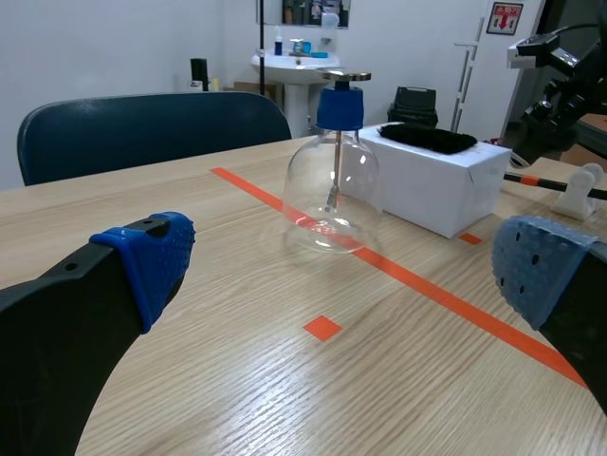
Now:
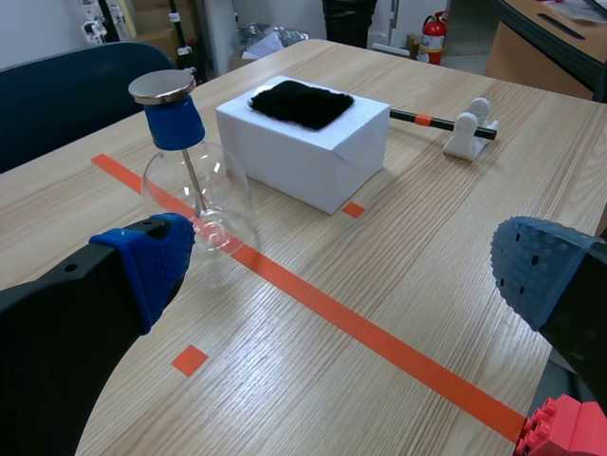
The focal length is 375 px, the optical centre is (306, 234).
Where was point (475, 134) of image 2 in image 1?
[589, 194]
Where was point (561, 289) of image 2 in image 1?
on the gripper
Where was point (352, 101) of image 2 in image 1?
[476, 141]
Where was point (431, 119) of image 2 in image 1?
[538, 179]
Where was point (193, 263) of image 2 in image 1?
[315, 253]
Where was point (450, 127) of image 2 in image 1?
[561, 187]
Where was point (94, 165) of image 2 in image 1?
[212, 173]
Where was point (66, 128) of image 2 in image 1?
[187, 147]
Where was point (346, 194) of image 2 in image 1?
[463, 223]
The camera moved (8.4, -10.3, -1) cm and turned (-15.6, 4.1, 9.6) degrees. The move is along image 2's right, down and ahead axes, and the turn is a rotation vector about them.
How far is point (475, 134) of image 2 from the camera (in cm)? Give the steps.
Match in image 1: (589, 194)
Lens distortion: small
Without the rotation = (589, 194) rotated by (15.6, -4.1, -9.6) degrees = (551, 42)
Disparity in y = 42 - 134 = -92 px
Pixels from centre = 42 - 234 = -192 px
Depth = (focal length * move down - pixels from centre * move ahead) / disparity = (375 * (-10.3) - (-192) * (-1)) / (-92) = (-3862.5 - 192) / (-92) = -4054.5 / (-92) = 44.1 cm
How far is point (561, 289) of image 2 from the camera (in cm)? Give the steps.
Match in image 1: it moves with the camera, so can't triangulate
Depth by eye ≈ 8.5 cm
